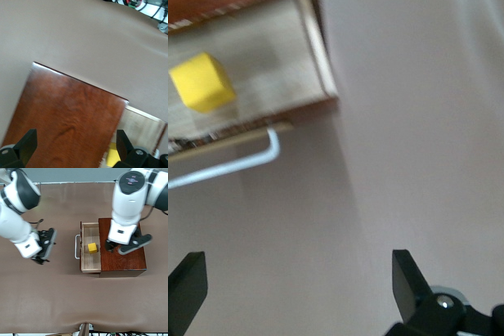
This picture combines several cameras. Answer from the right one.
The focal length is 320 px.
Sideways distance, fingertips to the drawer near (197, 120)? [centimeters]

Maybe 14.4 centimetres left.

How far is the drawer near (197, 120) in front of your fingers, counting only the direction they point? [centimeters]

Around 24.9 centimetres forward.

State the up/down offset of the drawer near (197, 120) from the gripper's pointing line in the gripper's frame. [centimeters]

5.9 centimetres up.

